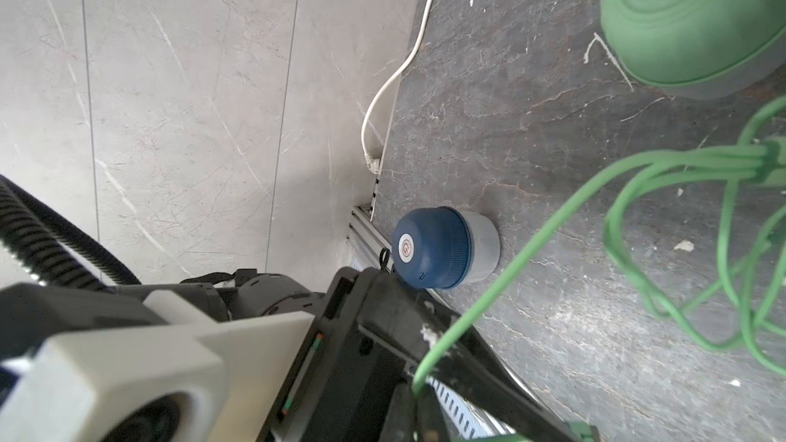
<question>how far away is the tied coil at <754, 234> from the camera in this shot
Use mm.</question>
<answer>204 millimeters</answer>
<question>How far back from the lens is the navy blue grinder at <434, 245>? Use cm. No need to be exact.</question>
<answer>32 centimeters</answer>
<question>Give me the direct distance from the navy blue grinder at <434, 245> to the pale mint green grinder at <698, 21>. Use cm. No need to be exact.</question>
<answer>24 centimeters</answer>
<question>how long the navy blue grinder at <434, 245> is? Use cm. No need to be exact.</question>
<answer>13 centimeters</answer>
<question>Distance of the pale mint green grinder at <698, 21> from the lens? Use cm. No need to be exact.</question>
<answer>14 centimeters</answer>
